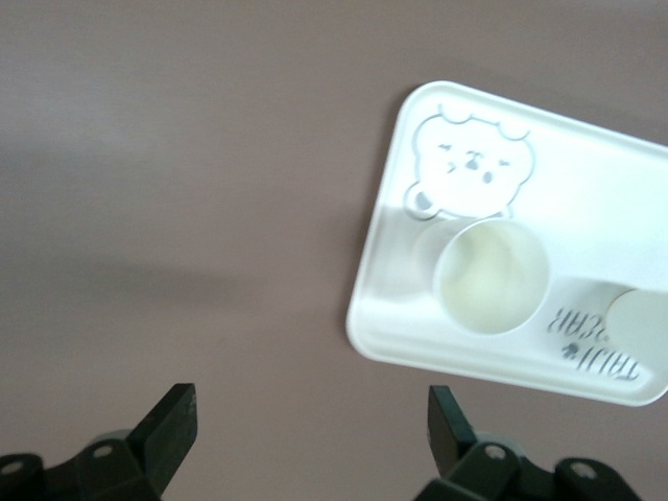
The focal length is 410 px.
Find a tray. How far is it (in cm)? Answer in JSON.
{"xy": [585, 198], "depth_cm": 33.4}
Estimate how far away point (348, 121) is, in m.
0.305
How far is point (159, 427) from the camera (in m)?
0.121
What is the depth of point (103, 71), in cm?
28.2
